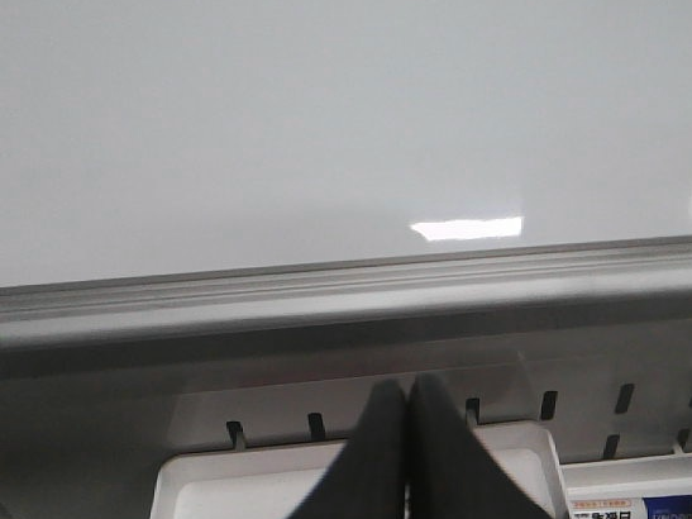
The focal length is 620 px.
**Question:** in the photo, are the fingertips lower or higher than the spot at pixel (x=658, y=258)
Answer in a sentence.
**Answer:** The fingertips are lower in the photo.

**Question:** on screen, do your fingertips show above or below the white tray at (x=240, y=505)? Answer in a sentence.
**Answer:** In the 2D image, the fingertips are above the white tray at (x=240, y=505).

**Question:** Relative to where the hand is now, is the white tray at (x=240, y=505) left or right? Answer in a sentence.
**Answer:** To reach the white tray at (x=240, y=505), the hand has to go left.

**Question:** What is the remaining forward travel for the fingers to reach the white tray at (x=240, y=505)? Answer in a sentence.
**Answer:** Counting only the direction the gripper points, the white tray at (x=240, y=505) is ahead of the jaw tips by 15.3 cm.

